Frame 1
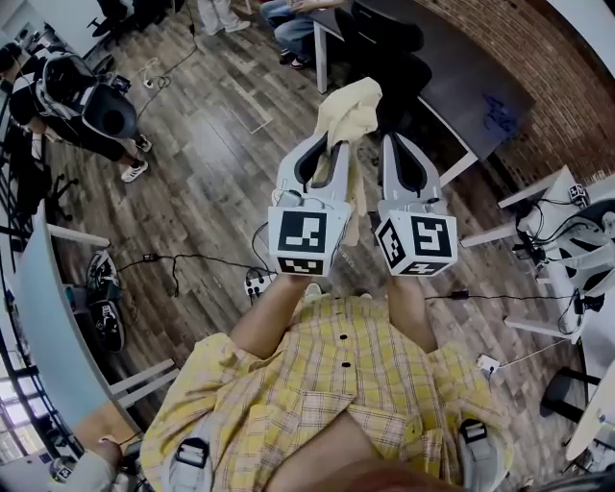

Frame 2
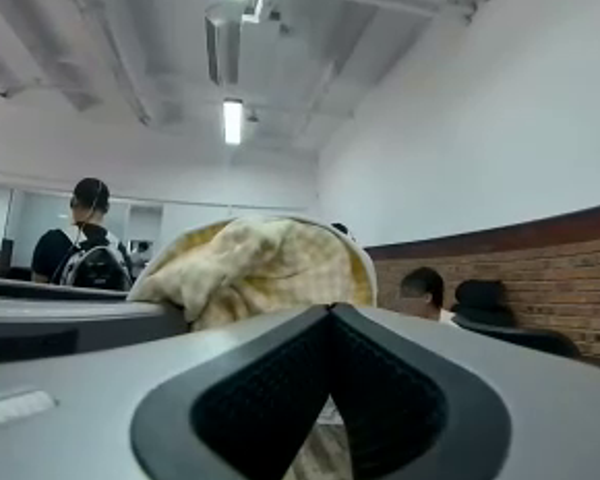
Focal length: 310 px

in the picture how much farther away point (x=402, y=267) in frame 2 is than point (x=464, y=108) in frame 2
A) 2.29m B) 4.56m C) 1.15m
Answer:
C)
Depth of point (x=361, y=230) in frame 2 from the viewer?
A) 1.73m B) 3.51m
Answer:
B)
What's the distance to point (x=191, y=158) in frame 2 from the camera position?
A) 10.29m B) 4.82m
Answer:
B)
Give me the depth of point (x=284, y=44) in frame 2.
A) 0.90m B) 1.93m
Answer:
B)
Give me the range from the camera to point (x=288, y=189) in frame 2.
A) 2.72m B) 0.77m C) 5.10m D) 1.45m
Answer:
C)
